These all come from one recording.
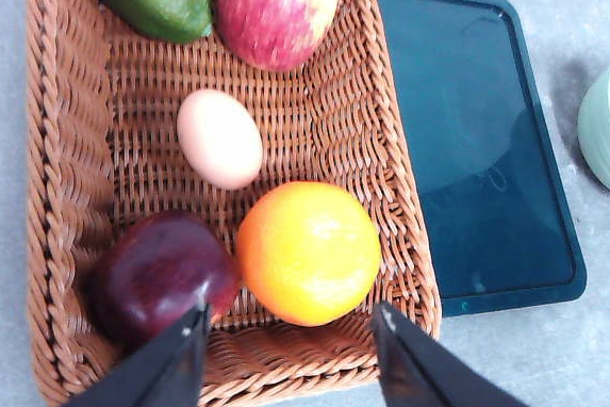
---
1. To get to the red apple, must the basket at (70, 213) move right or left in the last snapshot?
right
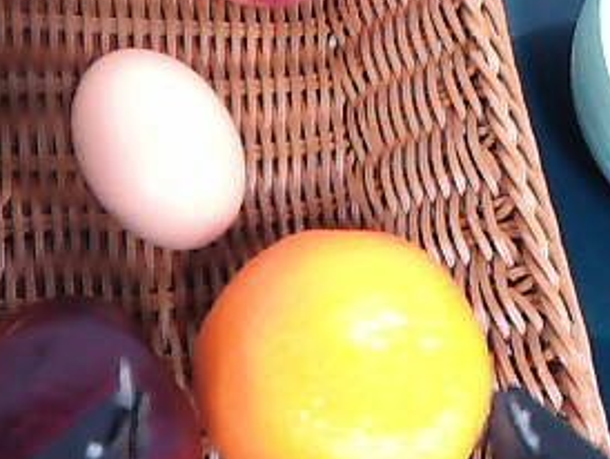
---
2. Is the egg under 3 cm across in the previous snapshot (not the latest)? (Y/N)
N
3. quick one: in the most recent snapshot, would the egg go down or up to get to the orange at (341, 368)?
down
